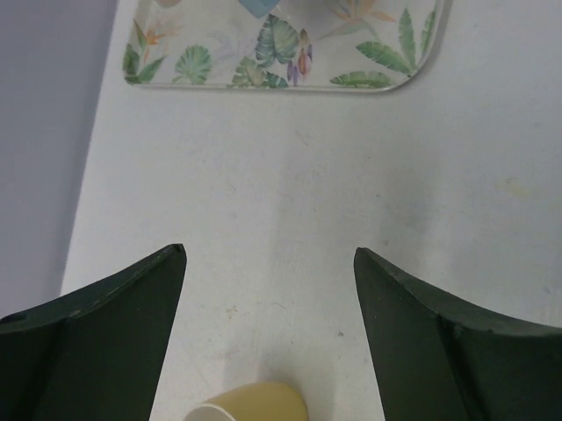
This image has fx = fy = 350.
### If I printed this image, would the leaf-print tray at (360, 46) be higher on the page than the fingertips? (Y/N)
Y

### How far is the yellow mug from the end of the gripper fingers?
19.3 centimetres

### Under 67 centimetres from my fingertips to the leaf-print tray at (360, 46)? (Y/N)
Y

